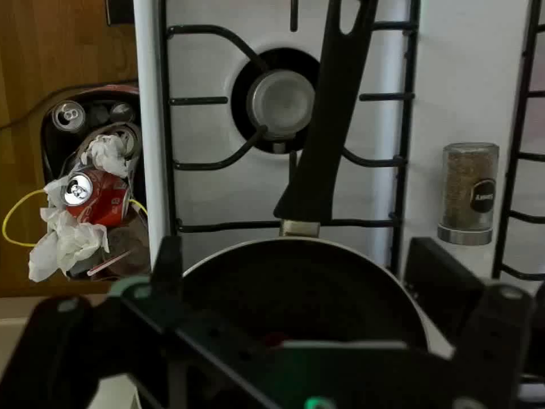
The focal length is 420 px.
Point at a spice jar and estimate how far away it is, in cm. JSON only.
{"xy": [470, 190], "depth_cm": 36.8}
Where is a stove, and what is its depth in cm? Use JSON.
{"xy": [469, 84], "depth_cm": 38.4}
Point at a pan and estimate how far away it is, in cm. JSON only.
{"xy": [302, 284], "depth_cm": 38.6}
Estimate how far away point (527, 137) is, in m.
0.396
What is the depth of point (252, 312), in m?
0.391
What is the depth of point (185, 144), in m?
0.402
